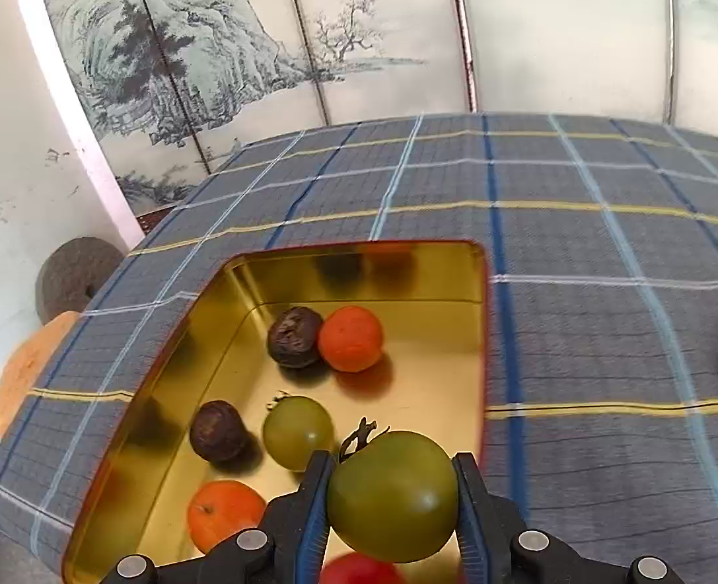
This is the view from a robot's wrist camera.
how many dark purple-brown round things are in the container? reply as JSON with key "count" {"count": 2}
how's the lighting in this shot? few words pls Bright enough, fairly even
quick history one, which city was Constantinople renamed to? Constantinople is now called Istanbul.
If I'm looking through this camera, how far away is the gold tin @ (422,306)? Use a full sentence. Seen from the camera, the gold tin @ (422,306) lies at a depth of 26.4cm.
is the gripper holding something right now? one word Yes
depth from camera for the green tomato @ (392,505)
Use a full sentence. Relative to the camera, the green tomato @ (392,505) sits at a depth of 8.5cm.
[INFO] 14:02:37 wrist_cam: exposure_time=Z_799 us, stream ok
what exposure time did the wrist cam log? The wrist cam logged an exposure time of Z_799 us.
